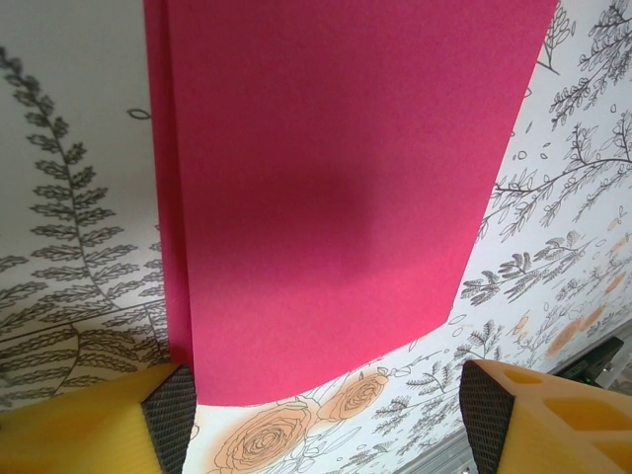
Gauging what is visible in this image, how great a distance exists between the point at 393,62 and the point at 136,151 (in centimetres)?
5.3

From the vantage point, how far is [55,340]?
0.074m

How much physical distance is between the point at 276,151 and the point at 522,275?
15.3 centimetres

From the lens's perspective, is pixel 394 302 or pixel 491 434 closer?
pixel 491 434

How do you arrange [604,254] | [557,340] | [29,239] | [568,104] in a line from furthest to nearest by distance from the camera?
[557,340] > [604,254] > [568,104] > [29,239]

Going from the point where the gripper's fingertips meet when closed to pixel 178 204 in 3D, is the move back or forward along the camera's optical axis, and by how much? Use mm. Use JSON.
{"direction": "back", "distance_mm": 22}

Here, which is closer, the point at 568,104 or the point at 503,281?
the point at 568,104

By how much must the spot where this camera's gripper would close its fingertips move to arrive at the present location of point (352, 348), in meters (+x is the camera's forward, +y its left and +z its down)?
(0.034, -0.009, 0.002)

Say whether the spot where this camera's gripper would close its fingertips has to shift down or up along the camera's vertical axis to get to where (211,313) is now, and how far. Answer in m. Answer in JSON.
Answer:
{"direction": "up", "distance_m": 0.017}

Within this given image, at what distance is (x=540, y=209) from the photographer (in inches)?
6.08

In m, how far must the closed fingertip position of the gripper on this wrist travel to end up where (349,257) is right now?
0.031

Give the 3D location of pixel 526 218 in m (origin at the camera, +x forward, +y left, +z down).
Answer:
(0.152, -0.083, -0.008)

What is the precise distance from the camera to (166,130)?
0.064 meters

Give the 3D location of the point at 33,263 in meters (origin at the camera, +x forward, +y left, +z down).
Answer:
(0.064, 0.048, 0.004)

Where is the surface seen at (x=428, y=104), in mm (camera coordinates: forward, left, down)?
(90, -25, -31)

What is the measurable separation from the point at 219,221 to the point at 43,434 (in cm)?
4.6

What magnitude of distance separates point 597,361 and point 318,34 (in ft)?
1.514

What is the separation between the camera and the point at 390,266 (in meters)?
0.114

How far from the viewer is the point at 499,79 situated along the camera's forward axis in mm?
99

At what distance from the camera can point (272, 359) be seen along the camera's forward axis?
0.353ft

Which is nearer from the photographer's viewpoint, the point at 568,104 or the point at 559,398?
the point at 559,398

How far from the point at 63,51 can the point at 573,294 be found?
0.284 m

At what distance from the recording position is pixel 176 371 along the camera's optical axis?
84mm

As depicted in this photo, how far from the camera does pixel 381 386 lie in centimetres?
16.4

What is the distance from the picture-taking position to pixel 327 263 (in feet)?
0.323

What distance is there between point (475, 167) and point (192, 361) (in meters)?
0.095

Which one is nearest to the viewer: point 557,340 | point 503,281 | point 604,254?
point 503,281
